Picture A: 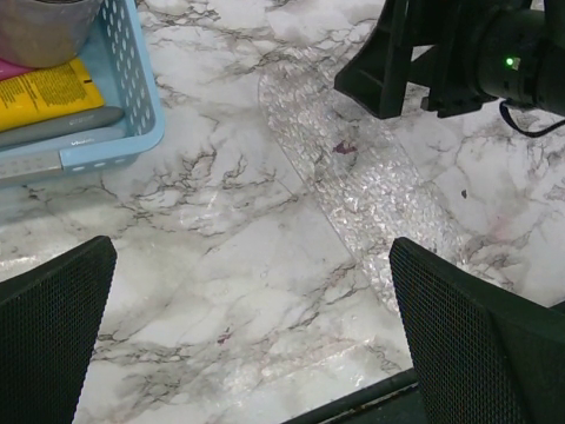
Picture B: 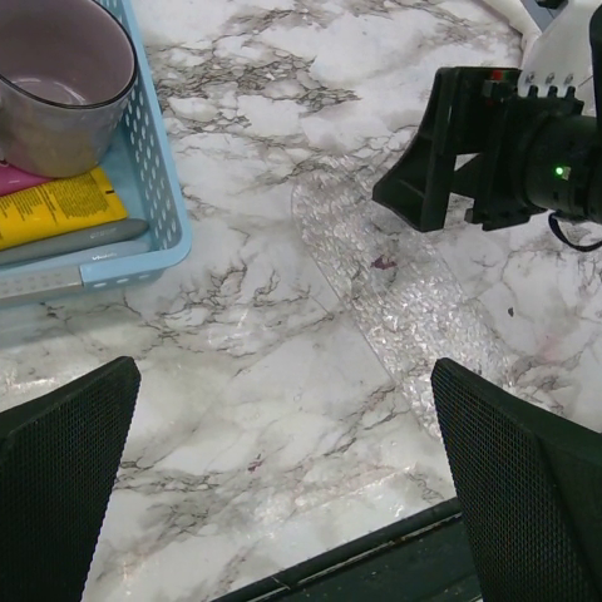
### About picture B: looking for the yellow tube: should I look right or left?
left

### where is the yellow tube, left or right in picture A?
left

